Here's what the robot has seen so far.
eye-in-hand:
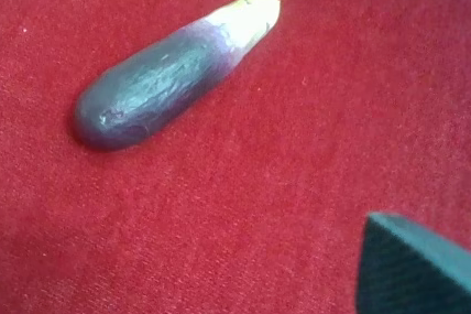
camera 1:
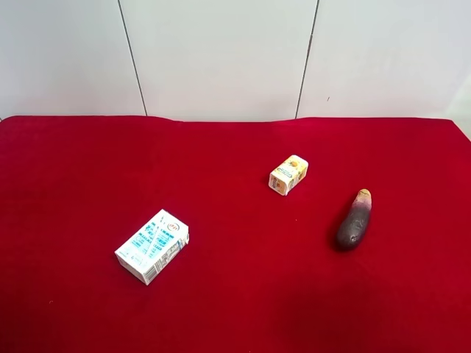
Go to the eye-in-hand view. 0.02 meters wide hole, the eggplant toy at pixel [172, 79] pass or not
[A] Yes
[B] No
B
